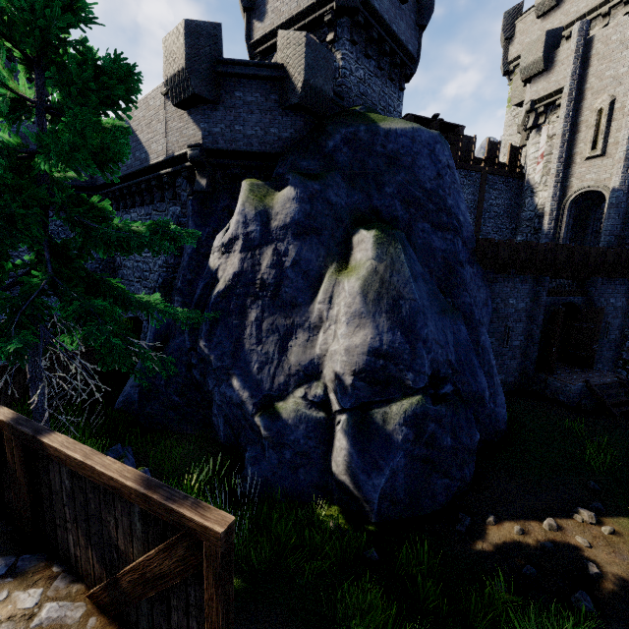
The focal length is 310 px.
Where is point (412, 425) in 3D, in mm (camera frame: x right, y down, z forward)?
(2032, 2298, 6535)

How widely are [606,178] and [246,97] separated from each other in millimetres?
16940

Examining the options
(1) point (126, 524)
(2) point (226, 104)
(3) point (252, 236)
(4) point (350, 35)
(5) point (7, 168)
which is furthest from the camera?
(4) point (350, 35)

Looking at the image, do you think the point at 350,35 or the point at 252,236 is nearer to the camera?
the point at 252,236

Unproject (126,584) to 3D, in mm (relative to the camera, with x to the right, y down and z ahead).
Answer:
(-1745, 2501, 2916)

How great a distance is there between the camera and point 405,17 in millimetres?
13320

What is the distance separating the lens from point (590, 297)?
13227 millimetres

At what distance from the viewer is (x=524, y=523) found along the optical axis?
613cm

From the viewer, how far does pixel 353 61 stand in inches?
469

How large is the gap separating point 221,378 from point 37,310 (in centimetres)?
390

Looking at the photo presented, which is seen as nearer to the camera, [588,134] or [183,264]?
[183,264]

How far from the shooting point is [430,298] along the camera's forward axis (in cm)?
792

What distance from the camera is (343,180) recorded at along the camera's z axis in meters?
9.25

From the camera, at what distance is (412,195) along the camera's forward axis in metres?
9.84

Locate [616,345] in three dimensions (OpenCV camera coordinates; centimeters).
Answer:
(1397, 143, 1454)

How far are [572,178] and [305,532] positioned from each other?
20.6m

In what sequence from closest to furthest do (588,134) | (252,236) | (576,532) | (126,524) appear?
(126,524) < (576,532) < (252,236) < (588,134)

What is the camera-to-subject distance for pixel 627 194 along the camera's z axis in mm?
14156

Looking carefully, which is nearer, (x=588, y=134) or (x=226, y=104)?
(x=226, y=104)

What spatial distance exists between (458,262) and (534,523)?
682 centimetres

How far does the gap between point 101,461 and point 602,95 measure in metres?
23.3

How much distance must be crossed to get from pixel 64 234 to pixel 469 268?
20.3 m

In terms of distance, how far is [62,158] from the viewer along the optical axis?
509cm
